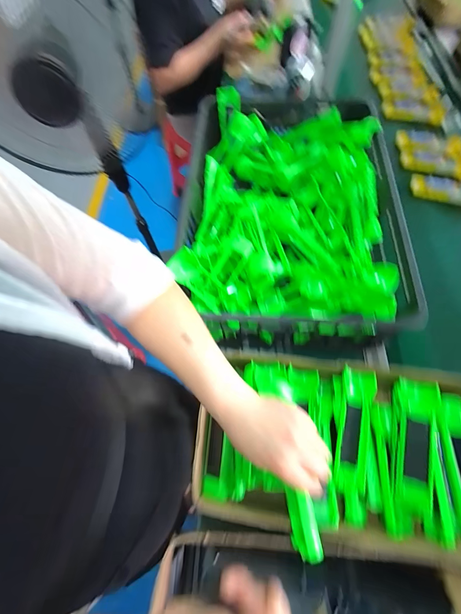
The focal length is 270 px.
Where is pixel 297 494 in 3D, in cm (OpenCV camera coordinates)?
(6.7, 18.7, 27.4)

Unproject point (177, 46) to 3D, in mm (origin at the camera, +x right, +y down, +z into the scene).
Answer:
(-169, -830, 874)

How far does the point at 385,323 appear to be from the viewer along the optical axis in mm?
429

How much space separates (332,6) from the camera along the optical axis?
3.373ft

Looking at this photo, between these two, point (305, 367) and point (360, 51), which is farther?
point (360, 51)

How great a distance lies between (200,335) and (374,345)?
36.3 centimetres

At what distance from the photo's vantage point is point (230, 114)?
2.216 feet

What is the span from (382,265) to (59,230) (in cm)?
48.3

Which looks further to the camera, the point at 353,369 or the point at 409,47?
the point at 409,47

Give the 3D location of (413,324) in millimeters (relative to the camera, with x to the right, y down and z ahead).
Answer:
(276, 26, 414)

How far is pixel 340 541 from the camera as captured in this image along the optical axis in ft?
1.169

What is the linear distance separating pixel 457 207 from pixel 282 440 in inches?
28.75

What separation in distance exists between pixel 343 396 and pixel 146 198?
1017mm

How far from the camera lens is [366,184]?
1.904 ft

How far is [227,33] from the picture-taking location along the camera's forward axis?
0.900 m

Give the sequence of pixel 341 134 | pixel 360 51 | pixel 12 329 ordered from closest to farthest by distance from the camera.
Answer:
1. pixel 12 329
2. pixel 341 134
3. pixel 360 51

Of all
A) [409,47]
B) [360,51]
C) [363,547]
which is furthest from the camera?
[360,51]

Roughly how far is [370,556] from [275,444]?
0.249 meters

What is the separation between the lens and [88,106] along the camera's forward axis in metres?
0.677

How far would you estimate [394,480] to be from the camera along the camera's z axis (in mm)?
381

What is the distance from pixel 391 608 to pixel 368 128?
2.607 feet

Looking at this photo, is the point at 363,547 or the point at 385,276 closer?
the point at 363,547

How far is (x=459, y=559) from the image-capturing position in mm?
344
